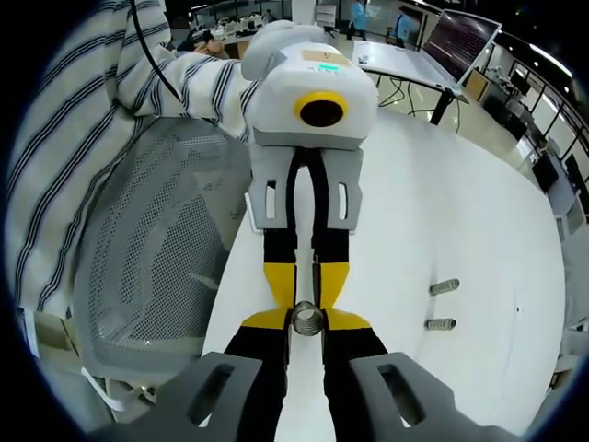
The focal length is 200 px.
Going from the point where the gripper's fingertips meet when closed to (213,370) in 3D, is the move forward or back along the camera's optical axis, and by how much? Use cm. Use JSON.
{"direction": "back", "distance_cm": 7.9}

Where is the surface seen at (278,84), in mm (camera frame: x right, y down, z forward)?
(-10, -57, 64)

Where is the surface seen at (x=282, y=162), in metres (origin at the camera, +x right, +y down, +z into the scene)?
(-0.013, -0.040, 0.121)

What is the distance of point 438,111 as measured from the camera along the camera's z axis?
45.5 cm

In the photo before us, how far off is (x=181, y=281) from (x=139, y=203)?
0.384ft

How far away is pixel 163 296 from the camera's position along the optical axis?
191 millimetres

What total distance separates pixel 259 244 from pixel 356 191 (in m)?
0.173

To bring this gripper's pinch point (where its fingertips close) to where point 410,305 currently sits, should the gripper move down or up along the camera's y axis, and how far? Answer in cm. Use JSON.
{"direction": "down", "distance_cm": 4.9}

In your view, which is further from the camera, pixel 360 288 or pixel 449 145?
pixel 449 145

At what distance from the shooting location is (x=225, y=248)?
29.2 cm

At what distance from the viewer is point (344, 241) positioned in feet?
0.441

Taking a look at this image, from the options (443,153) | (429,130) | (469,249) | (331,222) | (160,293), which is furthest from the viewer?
(429,130)

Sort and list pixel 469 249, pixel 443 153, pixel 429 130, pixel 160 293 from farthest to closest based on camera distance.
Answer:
pixel 429 130 → pixel 443 153 → pixel 469 249 → pixel 160 293

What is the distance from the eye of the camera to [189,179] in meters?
0.241

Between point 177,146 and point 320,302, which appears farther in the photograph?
point 177,146

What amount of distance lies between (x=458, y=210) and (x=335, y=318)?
350mm

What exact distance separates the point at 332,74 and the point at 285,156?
0.065 metres

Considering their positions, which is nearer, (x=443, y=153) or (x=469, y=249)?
(x=469, y=249)

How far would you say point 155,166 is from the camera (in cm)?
19.2

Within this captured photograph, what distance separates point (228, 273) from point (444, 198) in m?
0.390

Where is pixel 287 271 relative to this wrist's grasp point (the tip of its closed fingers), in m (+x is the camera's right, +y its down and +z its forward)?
(-0.015, -0.029, 0.009)

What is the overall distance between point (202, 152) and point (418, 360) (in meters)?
0.437

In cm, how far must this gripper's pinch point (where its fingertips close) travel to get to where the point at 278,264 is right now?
4.1

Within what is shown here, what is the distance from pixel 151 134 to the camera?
0.174m

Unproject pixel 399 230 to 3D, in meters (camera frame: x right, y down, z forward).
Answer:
(0.148, 0.009, 0.271)

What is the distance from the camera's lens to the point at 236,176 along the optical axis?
309mm

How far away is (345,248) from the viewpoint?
0.134 m
